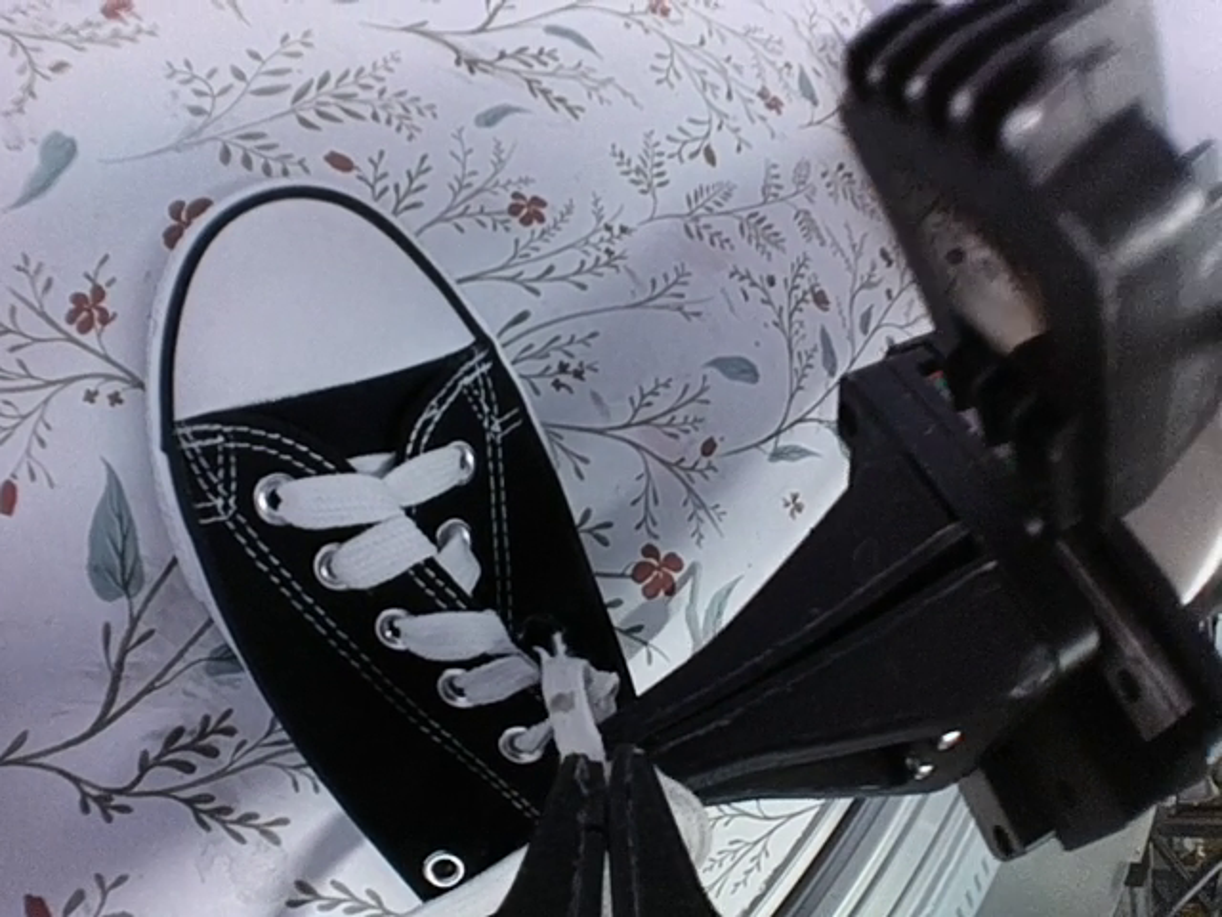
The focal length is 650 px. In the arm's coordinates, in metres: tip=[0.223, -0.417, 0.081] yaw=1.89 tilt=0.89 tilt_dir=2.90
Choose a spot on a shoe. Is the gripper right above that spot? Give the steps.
Shoe: pixel (358, 488)
Spot straight below the gripper: (511, 745)
Gap right in the picture ≈ -0.035 m
Gap up in the picture ≈ 0.048 m
Picture right, in the arm's axes = (cos(yaw), sin(yaw)) = (cos(1.89), sin(1.89)) = (-0.314, 0.949)
Picture up, in the arm's axes = (-sin(yaw), cos(yaw)) = (-0.949, -0.314)
Move = gap right × picture right + gap up × picture up = -0.035 × (-0.314, 0.949) + 0.048 × (-0.949, -0.314) = (-0.035, -0.048) m
Goal = tip + move = (0.223, -0.417) + (-0.035, -0.048) = (0.188, -0.465) m
Distance to move = √((-0.035)² + (-0.048)²) = 0.059 m
Lined up (within 0.02 m)? 0.059 ≥ 0.02, so no
